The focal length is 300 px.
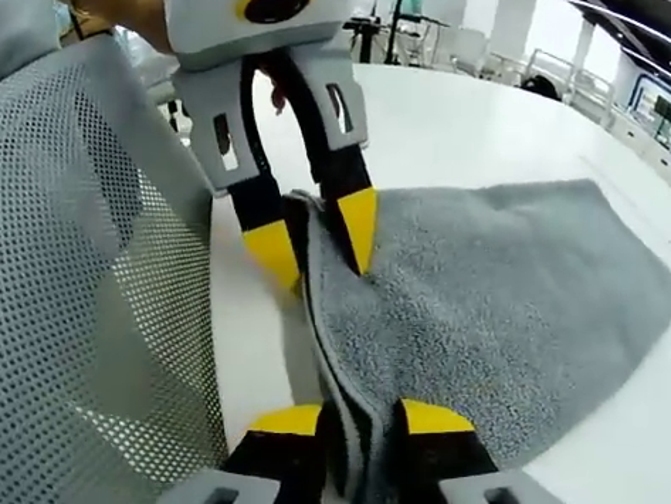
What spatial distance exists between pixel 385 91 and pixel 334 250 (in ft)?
1.299

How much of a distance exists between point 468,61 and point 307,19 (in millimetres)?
3589

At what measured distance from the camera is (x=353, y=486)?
0.277 ft

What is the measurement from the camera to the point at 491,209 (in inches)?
7.99

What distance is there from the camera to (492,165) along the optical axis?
28.7 cm

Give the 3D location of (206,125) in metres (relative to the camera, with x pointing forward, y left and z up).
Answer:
(0.119, 0.059, 0.057)

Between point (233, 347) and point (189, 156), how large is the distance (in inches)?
6.64

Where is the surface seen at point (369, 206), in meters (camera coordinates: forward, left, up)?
(0.150, -0.017, 0.023)

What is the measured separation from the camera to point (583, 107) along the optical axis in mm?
1838

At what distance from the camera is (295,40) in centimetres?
10.8

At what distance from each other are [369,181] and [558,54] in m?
5.882

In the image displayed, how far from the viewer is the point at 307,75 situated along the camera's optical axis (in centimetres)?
12.7

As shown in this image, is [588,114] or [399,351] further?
[588,114]

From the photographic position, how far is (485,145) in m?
0.325

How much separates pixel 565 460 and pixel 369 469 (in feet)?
0.358

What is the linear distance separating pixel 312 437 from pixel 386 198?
160 mm

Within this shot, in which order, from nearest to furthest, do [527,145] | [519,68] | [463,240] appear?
[463,240] → [527,145] → [519,68]

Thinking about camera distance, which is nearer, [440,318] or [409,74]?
[440,318]

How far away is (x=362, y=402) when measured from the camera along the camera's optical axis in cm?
10.3

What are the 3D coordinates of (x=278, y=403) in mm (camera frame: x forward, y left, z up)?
(120, 26, -66)

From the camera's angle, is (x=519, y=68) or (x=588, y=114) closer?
(x=588, y=114)

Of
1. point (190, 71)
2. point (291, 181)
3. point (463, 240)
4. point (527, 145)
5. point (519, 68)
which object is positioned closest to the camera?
point (190, 71)

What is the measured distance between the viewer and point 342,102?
137 mm
